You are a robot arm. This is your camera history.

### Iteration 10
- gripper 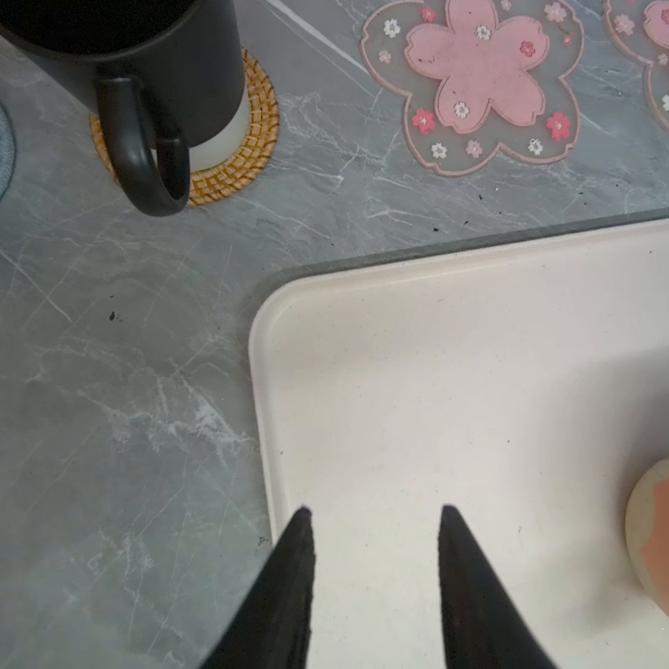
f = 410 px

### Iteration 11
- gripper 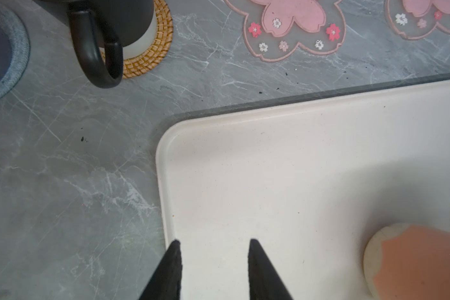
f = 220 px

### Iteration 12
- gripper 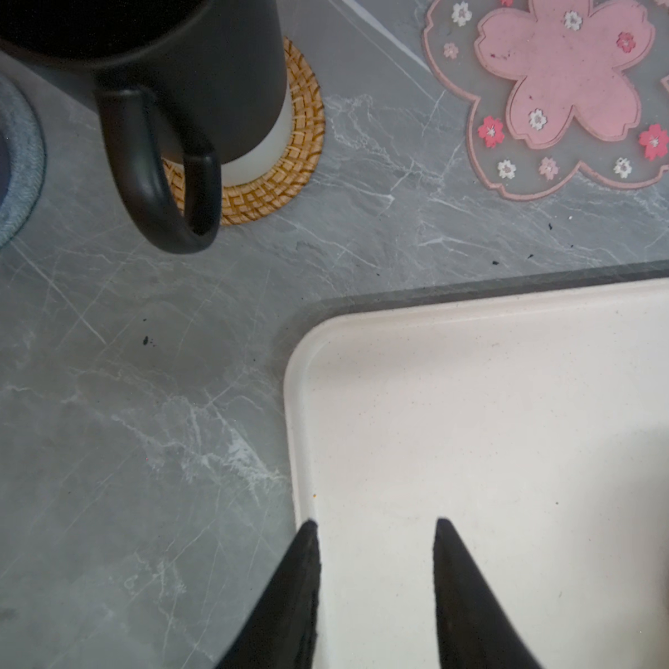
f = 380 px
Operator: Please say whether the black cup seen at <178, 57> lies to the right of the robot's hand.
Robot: no
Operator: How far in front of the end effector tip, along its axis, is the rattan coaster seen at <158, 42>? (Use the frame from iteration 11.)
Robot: 18.5 cm
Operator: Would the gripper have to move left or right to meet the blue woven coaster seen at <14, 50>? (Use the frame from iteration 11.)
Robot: left
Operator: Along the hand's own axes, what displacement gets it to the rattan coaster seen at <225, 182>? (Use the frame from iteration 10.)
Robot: left by 8.6 cm, up by 3.7 cm, forward by 18.2 cm
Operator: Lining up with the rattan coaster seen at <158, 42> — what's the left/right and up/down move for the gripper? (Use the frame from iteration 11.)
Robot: left by 5.8 cm, up by 6.2 cm
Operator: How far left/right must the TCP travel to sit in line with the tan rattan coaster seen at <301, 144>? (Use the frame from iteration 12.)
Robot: left by 3.7 cm
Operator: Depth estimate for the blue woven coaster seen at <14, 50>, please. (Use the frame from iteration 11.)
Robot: 22.0 cm
